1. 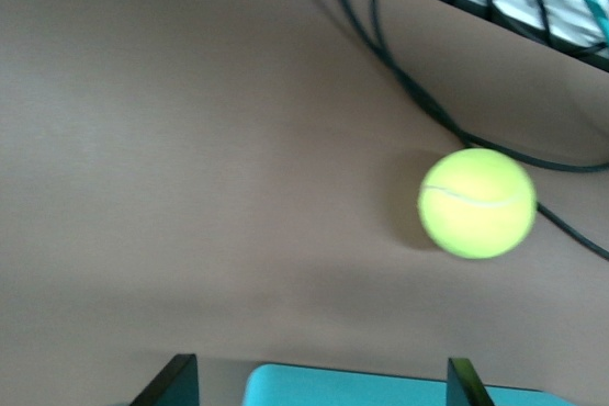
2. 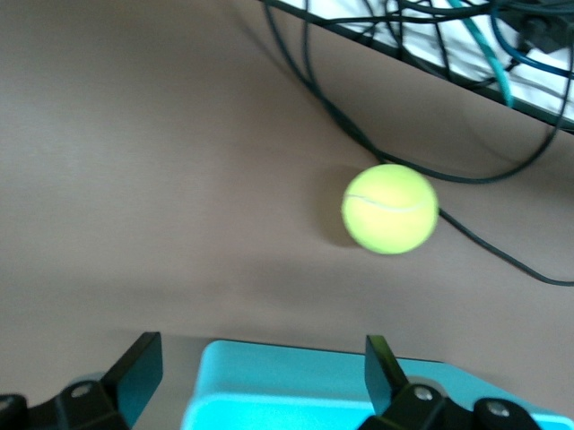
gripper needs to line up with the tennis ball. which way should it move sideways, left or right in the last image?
right
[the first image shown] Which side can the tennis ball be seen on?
right
